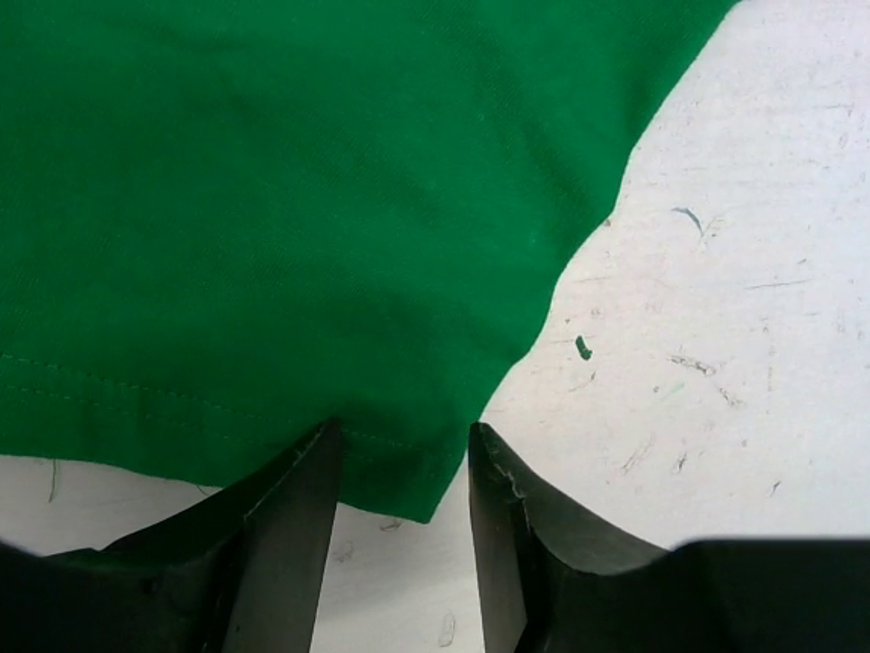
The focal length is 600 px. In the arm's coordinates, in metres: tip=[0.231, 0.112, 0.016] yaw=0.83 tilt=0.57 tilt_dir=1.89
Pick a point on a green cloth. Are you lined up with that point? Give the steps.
Green cloth: at (240, 223)
Going straight down, the gripper lands at: (395, 425)
Gap right in the image: about -0.034 m
Gap up in the image: about 0.054 m
Image right, in the arm's axes = (cos(yaw), sin(yaw)) = (cos(0.83), sin(0.83)) = (0.675, 0.738)
Image up, in the arm's axes = (-sin(yaw), cos(yaw)) = (-0.738, 0.675)
Move = gap right * image right + gap up * image up = -0.034 * (0.675, 0.738) + 0.054 * (-0.738, 0.675) = (-0.063, 0.011) m
New position = tip + move = (0.231, 0.112) + (-0.063, 0.011) = (0.168, 0.123) m
Length of the move = sqrt((-0.063)^2 + 0.011^2) = 0.064 m
Lined up (within 0.02 m)? 0.064 >= 0.02, so no
